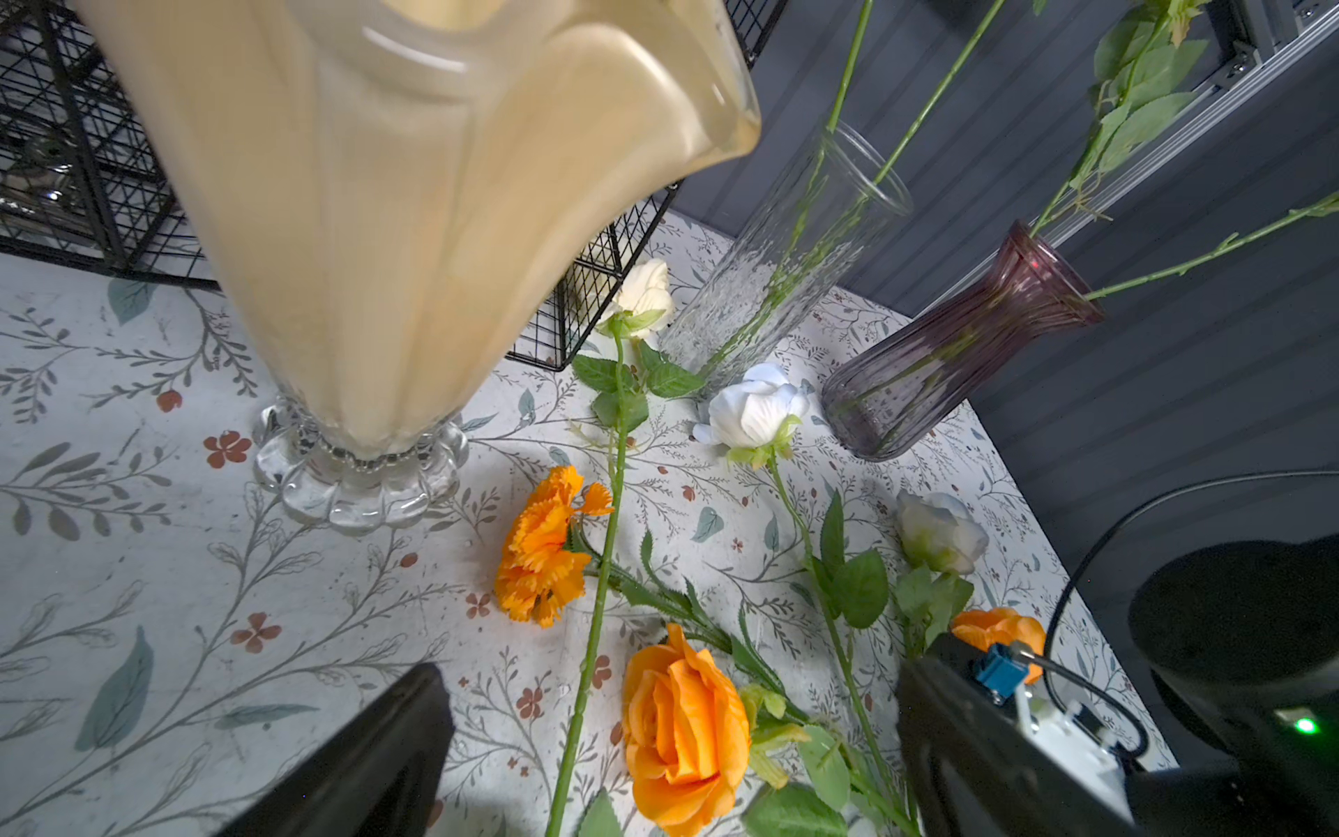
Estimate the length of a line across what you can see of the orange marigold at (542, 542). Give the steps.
Actual size: about 3.9 cm
Edges: (510, 531), (589, 559)
Size in the image = sqrt((589 - 510)^2 + (559 - 531)^2) = 84 px
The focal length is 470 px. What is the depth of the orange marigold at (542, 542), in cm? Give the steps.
Distance = focal length * actual size / size in the image = 470 * 3.9 / 84 = 21.8 cm
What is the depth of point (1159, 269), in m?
0.59
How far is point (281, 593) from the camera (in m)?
0.19
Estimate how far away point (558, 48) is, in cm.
7.3
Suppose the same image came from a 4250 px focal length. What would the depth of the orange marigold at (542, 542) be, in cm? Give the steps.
Distance = focal length * actual size / size in the image = 4250 * 3.9 / 84 = 197.3 cm
